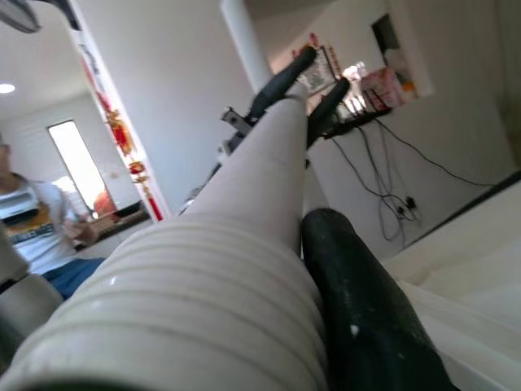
> What depth would a depth sensor at the camera report for the point at 64,305? I need it in centimetres. Format: JSON
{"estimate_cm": 6.9}
> distance camera the point at 286,367
I need it in centimetres. Format: JSON
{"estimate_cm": 6.1}
> Tell me the distance between the point at 168,304 and the point at 201,252. I need it in centimetres. Format: JSON
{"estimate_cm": 1.4}
> What is the distance between the camera and the point at 167,267? I need it in centimetres. Format: JSON
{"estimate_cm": 6.8}
> Which of the point at 201,252 or the point at 11,283 is the shorter distance from the camera? Format: JSON
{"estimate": "point at 201,252"}
> Determine the distance from the point at 286,367 to the point at 11,283. I need it in centimetres. Format: JSON
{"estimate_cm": 49.6}
> I want to know how far the point at 201,235 is from the camera. I need it in centimetres. Format: JSON
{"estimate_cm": 7.6}
